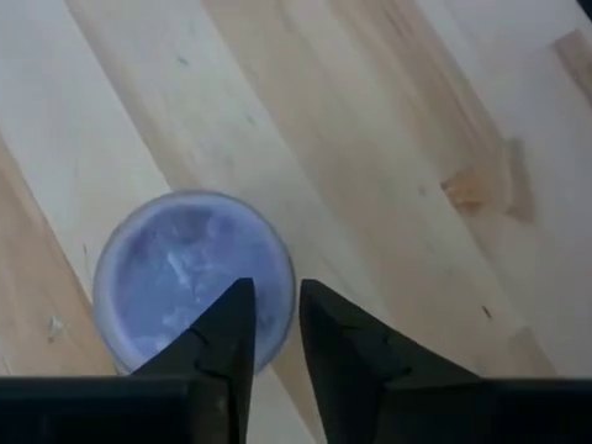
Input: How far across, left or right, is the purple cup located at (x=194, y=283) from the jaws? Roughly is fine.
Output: 1 in to the left
